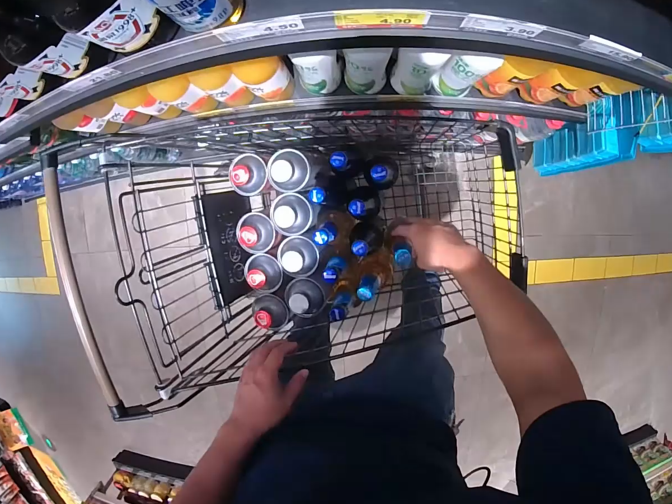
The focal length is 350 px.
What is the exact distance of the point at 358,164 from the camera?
27.53 inches

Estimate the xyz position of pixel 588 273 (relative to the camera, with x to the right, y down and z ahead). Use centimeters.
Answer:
(112.3, 8.6, 123.7)

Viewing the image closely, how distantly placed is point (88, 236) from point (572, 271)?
2.22m

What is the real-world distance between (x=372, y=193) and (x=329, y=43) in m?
0.32

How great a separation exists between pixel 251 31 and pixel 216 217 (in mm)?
413

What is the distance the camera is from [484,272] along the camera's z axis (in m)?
0.43

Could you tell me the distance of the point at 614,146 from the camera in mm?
567

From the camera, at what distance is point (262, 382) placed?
0.43 metres

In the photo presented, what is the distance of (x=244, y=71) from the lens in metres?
0.50

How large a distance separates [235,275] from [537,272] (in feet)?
3.91

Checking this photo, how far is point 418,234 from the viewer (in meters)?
0.53

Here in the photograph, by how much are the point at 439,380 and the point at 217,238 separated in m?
0.49

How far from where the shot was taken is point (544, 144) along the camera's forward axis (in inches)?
35.35

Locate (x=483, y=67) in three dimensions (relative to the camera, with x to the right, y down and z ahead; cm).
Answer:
(23.5, -29.9, 46.1)

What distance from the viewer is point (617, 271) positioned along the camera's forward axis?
1.23m

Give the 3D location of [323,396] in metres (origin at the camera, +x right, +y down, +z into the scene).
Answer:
(-0.021, 0.235, 0.526)

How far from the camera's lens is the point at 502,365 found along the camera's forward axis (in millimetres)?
363
